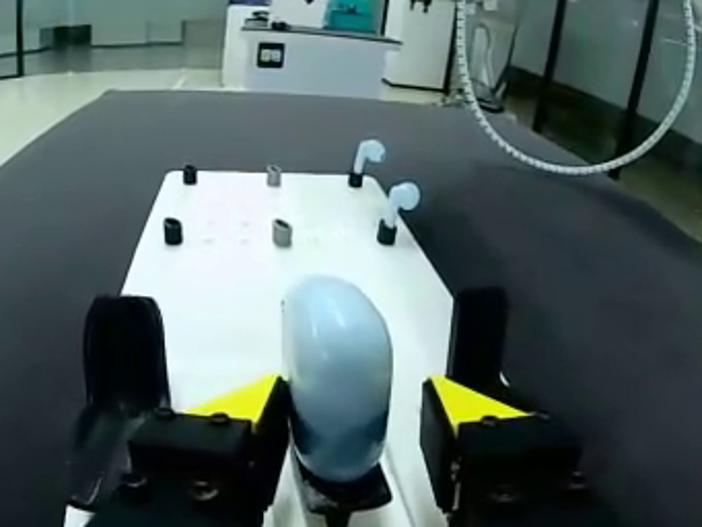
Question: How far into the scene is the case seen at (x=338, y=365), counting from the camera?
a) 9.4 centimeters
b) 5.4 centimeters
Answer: a) 9.4 centimeters

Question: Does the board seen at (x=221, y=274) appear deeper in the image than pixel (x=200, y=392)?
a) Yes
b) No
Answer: a) Yes

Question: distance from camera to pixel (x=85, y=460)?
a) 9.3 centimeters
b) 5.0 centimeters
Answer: a) 9.3 centimeters

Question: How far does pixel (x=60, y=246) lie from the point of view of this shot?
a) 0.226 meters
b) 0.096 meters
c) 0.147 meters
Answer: a) 0.226 meters

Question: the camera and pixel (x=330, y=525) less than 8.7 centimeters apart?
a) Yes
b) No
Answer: b) No

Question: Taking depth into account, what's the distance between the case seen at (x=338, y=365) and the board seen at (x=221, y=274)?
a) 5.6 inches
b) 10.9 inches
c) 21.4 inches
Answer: a) 5.6 inches

